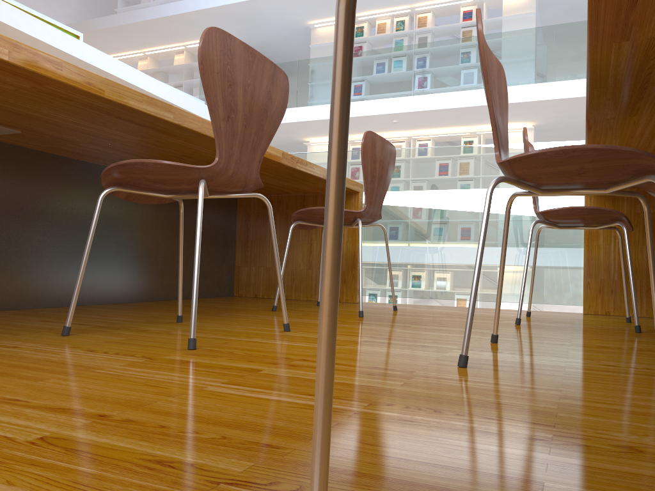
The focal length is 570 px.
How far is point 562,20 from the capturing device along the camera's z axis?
9.31 meters

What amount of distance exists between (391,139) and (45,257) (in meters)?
7.52

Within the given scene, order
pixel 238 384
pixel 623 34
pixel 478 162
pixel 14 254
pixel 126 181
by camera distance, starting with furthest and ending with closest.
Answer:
pixel 478 162 > pixel 14 254 > pixel 126 181 > pixel 623 34 > pixel 238 384

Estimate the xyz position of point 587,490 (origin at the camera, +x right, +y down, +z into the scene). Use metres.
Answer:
(0.21, 0.20, 0.47)

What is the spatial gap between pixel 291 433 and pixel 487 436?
21 centimetres

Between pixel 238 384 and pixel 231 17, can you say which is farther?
pixel 231 17

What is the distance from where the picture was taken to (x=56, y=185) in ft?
6.78

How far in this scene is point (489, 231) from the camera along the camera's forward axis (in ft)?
9.03

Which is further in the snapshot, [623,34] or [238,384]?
[623,34]

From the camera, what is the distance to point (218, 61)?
1.24 m

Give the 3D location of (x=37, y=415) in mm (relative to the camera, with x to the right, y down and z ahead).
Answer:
(-327, 191, 639)

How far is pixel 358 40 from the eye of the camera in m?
9.46

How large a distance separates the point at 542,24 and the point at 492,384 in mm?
10031

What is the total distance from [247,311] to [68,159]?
87cm

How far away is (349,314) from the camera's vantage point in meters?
2.13

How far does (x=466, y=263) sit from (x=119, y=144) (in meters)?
1.70

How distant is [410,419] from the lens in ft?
2.20

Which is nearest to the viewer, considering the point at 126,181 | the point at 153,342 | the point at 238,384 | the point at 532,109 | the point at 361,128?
the point at 238,384

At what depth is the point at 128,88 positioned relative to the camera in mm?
1398

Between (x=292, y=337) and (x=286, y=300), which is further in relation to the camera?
(x=286, y=300)

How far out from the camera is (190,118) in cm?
162

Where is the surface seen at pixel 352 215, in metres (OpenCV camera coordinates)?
(0.10, -0.12, 2.15)

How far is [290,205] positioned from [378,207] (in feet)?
2.66
